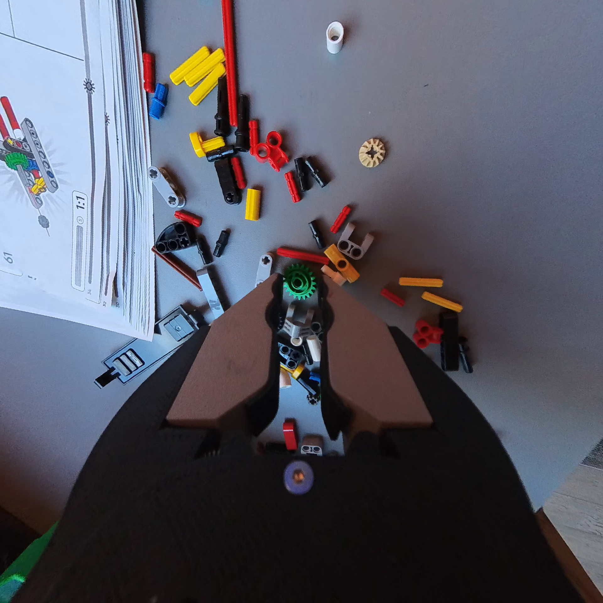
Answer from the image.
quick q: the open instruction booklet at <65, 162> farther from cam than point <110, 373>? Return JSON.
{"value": false}
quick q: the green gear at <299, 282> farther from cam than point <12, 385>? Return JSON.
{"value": false}
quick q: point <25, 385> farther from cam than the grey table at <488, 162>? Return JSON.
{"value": true}
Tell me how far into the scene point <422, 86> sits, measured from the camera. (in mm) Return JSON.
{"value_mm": 119}
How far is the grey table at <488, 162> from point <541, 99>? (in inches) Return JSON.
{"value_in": 1.2}
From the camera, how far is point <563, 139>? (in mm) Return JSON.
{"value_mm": 119}
